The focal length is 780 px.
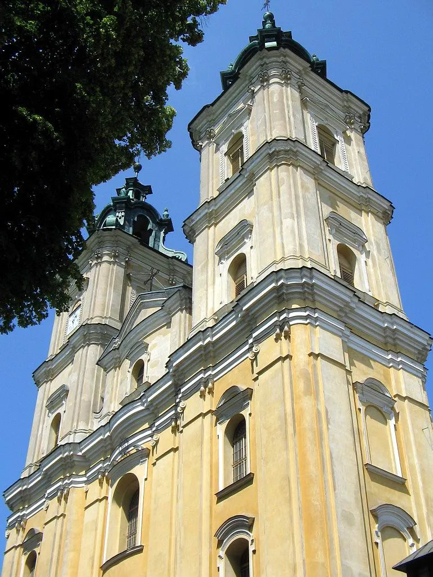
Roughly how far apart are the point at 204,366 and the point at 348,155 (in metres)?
9.46

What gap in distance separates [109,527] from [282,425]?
773 cm

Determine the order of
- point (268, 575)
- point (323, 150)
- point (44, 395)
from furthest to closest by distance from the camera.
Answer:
1. point (44, 395)
2. point (323, 150)
3. point (268, 575)

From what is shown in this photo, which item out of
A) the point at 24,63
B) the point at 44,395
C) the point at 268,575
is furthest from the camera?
the point at 44,395

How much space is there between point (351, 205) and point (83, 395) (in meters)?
10.8

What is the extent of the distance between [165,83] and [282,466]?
7.58 m

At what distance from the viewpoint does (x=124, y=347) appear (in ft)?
82.4

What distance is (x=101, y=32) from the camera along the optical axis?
12.1m

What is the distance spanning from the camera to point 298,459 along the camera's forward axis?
15.1m

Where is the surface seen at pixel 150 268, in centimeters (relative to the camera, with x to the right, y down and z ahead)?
(-261, -79, 3091)

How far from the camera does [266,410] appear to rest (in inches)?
649

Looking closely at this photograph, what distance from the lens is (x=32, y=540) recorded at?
2439 centimetres

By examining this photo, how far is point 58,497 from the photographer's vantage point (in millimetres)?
23703

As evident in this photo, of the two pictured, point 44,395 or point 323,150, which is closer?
point 323,150

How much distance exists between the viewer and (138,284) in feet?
99.3

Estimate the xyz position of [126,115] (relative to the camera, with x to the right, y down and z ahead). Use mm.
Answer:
(-1507, -2906, 13047)

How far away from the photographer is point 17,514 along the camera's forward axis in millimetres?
25672

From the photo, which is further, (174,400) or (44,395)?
(44,395)

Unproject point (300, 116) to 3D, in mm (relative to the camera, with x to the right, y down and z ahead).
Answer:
(2556, -5224, 23609)

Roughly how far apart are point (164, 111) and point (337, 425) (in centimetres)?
716

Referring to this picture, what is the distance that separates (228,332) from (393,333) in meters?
4.08

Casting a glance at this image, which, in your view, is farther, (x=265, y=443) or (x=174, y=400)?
(x=174, y=400)

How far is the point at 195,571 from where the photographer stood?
16344 millimetres
